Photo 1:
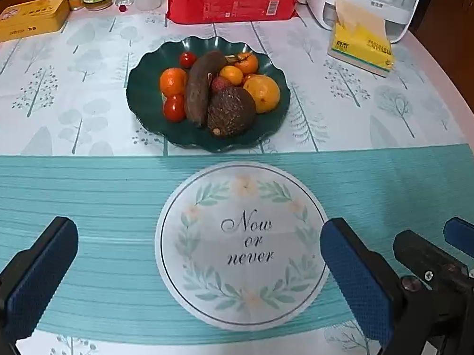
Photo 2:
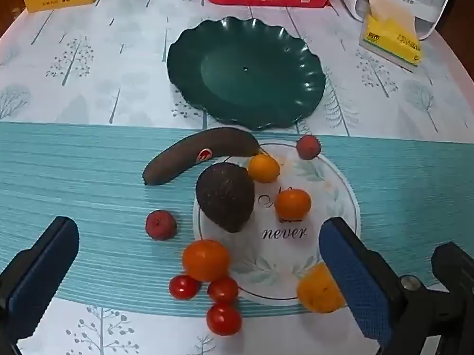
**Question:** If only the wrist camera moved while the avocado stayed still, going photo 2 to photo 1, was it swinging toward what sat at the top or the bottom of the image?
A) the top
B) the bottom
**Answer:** B)

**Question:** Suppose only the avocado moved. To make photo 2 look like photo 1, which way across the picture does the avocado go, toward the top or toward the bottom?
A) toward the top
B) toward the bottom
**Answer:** A)

